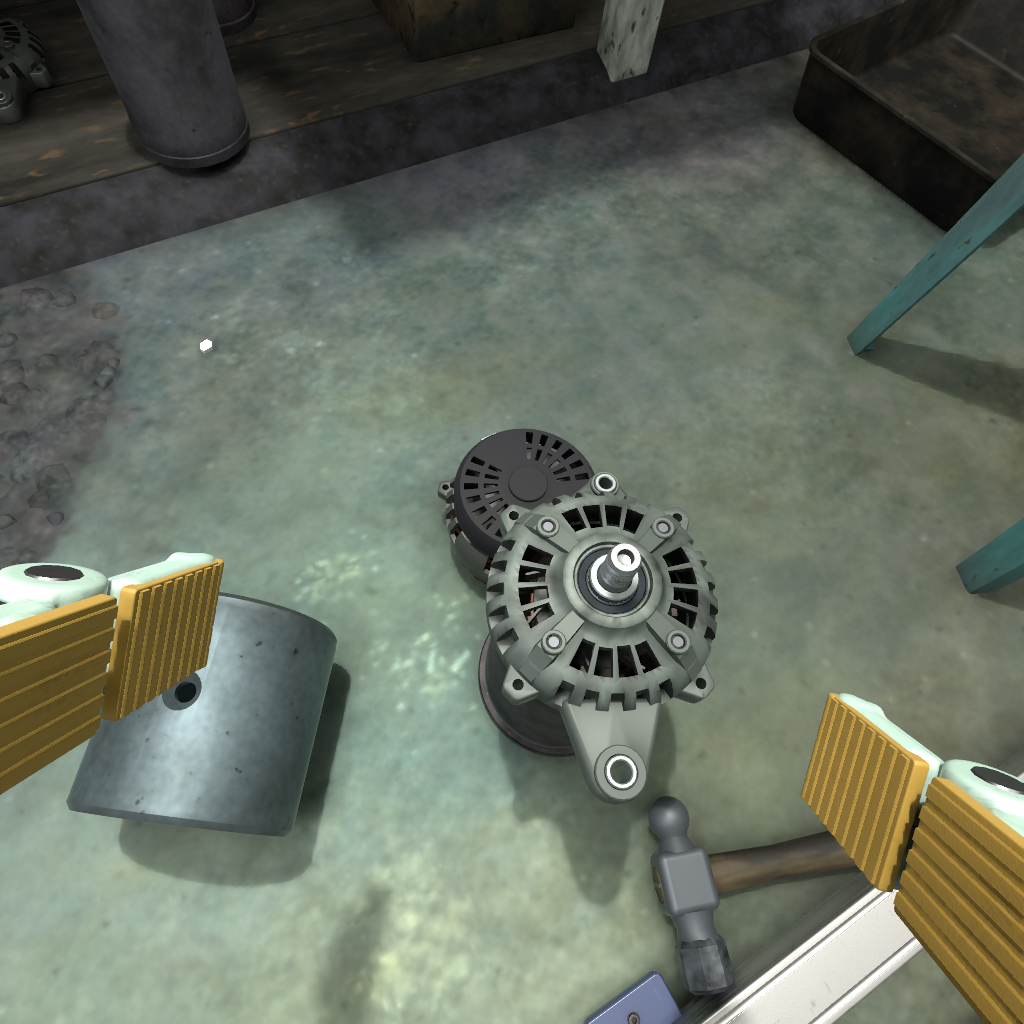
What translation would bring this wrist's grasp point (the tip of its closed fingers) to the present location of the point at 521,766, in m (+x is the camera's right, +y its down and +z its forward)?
(0.007, 0.145, 0.312)

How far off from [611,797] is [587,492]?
0.159 m

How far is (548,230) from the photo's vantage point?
0.760 metres

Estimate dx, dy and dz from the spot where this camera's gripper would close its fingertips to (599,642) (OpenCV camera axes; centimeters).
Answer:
(4.3, 1.7, 13.8)

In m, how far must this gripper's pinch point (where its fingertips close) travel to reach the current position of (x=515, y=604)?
0.147

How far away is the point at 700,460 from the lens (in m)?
0.639

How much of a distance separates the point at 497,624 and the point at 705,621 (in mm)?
108

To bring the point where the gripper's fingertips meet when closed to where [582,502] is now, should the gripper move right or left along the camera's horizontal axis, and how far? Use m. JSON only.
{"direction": "right", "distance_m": 0.038}

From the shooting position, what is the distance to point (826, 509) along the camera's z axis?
2.051ft

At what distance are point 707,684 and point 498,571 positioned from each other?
0.124 meters

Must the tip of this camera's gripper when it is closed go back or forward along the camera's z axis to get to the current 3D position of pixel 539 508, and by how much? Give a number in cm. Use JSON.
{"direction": "forward", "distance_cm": 17.8}

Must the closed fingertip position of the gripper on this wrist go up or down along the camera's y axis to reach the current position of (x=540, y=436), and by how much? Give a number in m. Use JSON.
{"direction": "up", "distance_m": 0.108}

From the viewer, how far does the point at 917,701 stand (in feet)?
1.807

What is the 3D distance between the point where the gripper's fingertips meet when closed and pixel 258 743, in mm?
266

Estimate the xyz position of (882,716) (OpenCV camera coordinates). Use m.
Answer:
(0.099, 0.055, 0.179)

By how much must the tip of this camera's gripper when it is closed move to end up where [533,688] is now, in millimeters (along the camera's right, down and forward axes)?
(10, 41, 143)

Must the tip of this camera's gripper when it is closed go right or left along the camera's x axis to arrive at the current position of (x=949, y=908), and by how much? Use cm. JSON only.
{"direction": "right", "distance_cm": 8.5}

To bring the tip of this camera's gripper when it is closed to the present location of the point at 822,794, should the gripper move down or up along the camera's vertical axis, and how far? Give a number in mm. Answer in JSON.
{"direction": "down", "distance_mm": 29}

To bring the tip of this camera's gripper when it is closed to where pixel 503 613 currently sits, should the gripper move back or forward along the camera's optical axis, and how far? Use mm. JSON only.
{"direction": "forward", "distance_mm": 161}

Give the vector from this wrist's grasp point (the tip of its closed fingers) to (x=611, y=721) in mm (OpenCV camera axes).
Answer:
(48, 55, 135)
